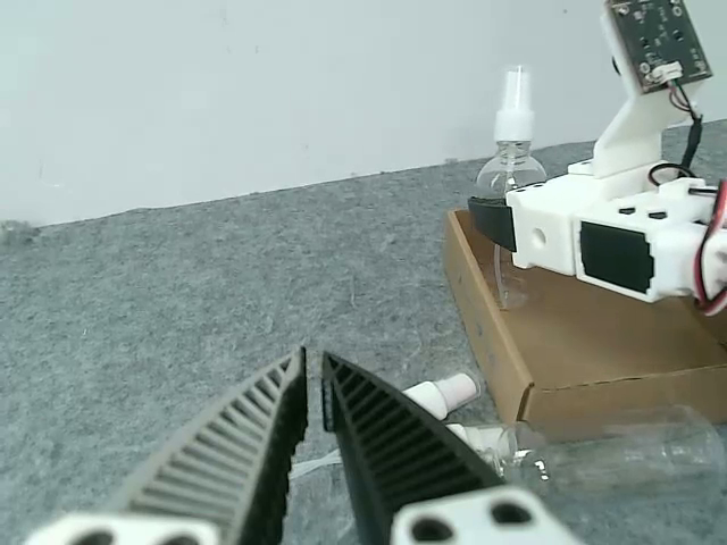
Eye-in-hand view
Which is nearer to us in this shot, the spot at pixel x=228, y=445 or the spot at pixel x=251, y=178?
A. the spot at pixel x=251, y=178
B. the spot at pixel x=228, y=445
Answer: B
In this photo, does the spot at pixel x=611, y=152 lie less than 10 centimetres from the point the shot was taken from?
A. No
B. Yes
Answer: A
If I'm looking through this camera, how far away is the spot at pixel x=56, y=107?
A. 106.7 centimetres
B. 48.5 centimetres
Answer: B
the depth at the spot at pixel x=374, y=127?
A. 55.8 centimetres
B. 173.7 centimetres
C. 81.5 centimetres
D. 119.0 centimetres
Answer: A
